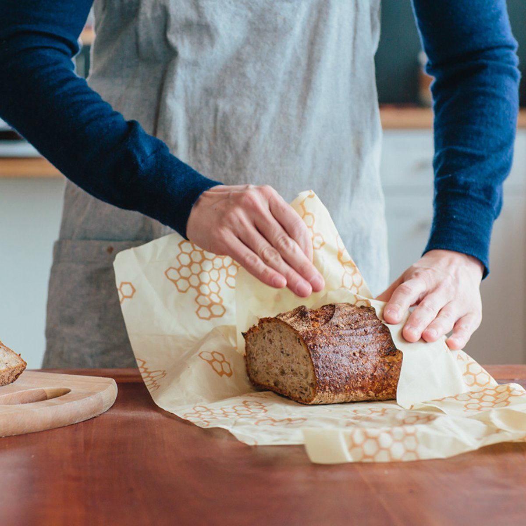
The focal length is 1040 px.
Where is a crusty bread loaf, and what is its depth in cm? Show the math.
Position in the image: (324, 355)
Edges: (245, 349), (400, 361)
Size in pixels = sqrt((400 - 245)^2 + (361 - 349)^2) = 155 px
Physical size: about 18.0 cm
Depth = focal length * physical size / size in pixels = 1040 * 18.0 / 155 = 120.8 cm
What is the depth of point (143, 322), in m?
1.337
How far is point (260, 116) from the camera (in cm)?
142.1
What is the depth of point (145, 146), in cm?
124.3
